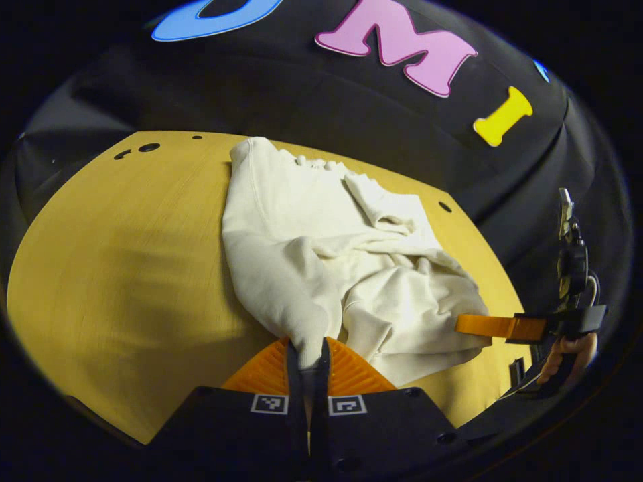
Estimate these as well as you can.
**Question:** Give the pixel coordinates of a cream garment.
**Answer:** (313, 268)

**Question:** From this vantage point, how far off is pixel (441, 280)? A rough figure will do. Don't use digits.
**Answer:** twenty-four centimetres

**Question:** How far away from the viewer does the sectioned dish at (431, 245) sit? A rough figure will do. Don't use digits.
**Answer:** not in the image

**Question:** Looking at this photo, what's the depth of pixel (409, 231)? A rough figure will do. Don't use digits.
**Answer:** thirty-two centimetres

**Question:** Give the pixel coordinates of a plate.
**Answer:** no plate in this image

